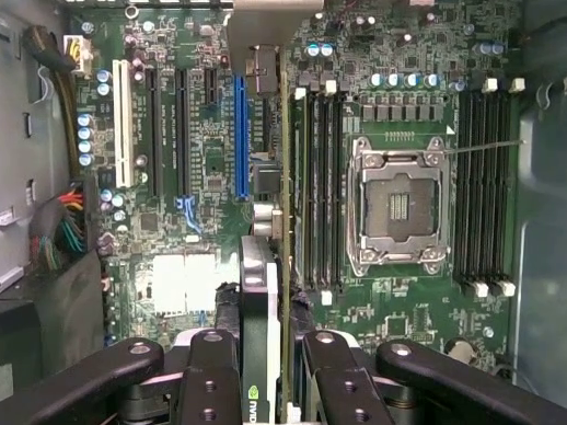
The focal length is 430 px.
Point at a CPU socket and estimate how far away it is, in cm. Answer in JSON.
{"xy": [397, 187], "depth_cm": 31.4}
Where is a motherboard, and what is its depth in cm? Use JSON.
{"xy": [392, 264], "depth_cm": 32.1}
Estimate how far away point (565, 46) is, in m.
0.27
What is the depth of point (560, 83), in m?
0.28
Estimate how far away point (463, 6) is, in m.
0.31
